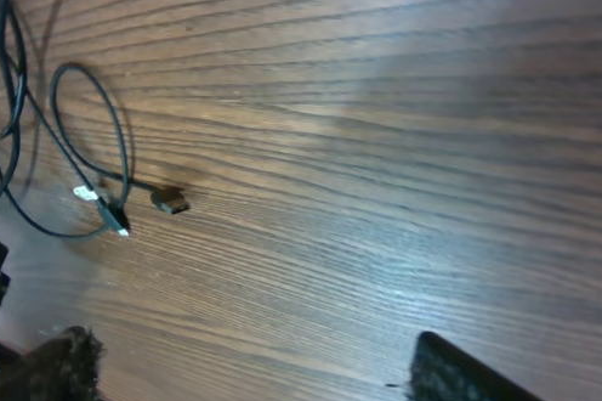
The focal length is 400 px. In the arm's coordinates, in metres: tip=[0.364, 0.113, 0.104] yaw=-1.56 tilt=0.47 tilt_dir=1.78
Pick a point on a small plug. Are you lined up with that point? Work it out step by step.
Small plug: pixel (168, 199)
Where the gripper would land: (370, 175)
Error right in the picture ≈ -0.111 m
Error up in the picture ≈ -0.035 m
Picture right, in the arm's axes = (cos(yaw), sin(yaw)) = (cos(-1.56), sin(-1.56)) = (0.011, -1.000)
Picture up, in the arm's axes = (-sin(yaw), cos(yaw)) = (1.000, 0.011)
Move = error right × picture right + error up × picture up = -0.111 × (0.011, -1.000) + (-0.035) × (1.000, 0.011) = (-0.036, 0.111) m
New position = tip + move = (0.364, 0.113) + (-0.036, 0.111) = (0.328, 0.224) m
Length of the move = √((-0.036)² + 0.111²) = 0.117 m
Lined up (within 0.02 m)? 0.117 ≥ 0.02, so no
